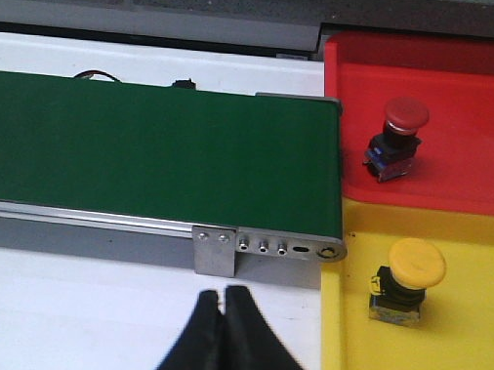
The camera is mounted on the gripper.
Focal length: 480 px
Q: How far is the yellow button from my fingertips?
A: 25 cm.
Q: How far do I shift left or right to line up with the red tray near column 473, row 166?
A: Right 24 cm.
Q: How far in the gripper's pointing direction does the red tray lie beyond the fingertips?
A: 36 cm.
